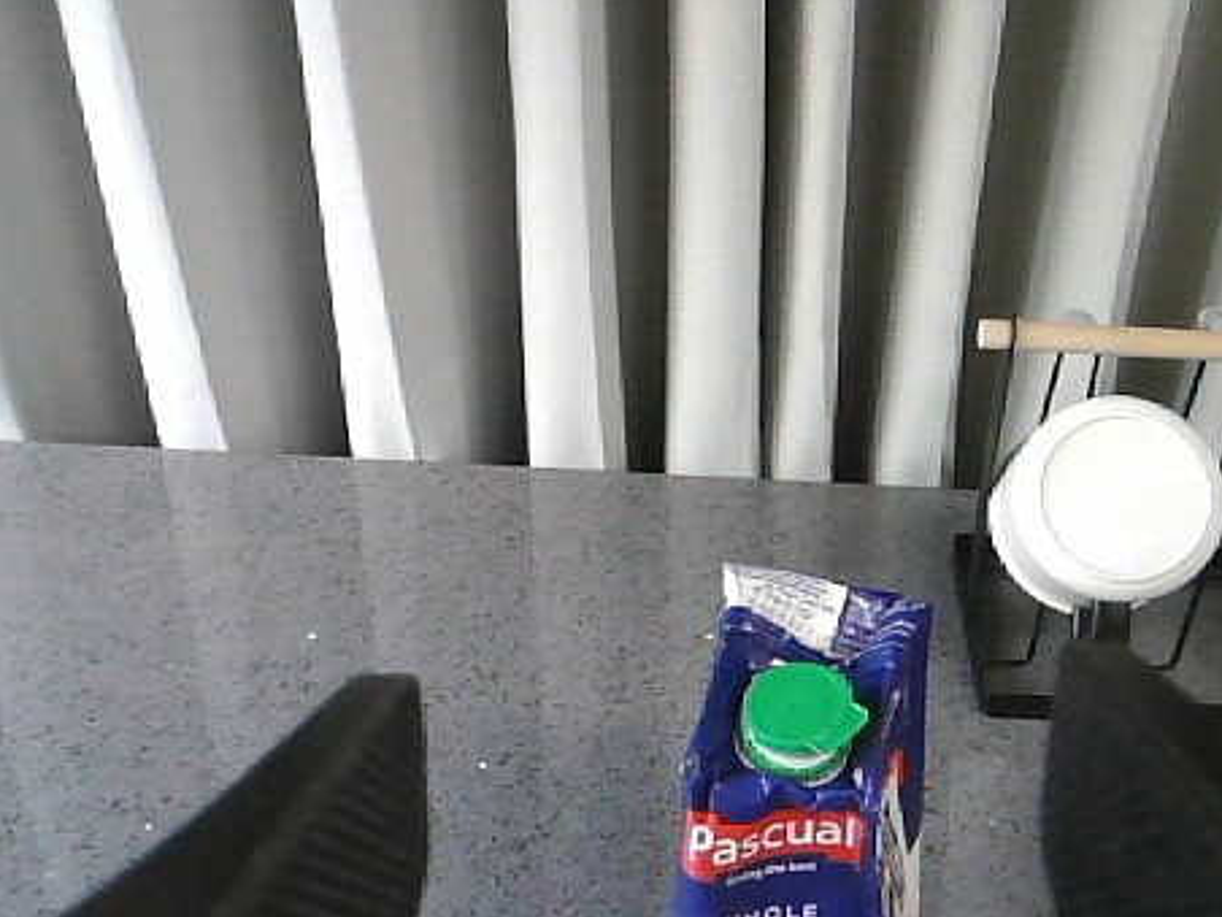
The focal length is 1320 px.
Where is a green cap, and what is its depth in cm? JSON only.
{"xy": [801, 723], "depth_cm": 35.4}
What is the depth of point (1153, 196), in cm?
74.0
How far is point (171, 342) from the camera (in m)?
0.76
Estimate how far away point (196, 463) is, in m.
0.78
